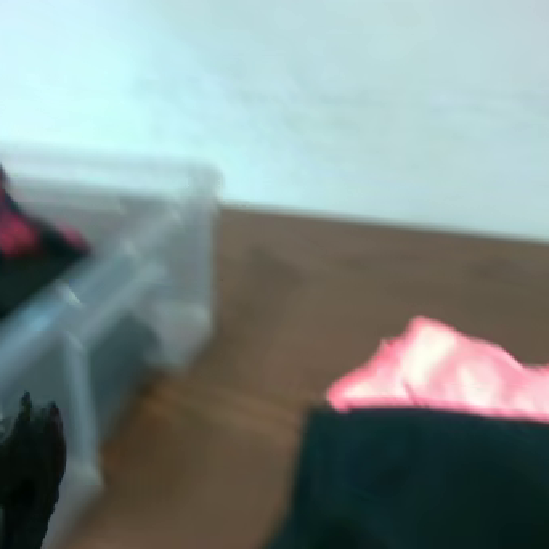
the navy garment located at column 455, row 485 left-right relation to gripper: Right
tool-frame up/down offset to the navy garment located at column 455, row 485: Down 0.132 m
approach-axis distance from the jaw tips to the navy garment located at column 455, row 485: 0.110 m
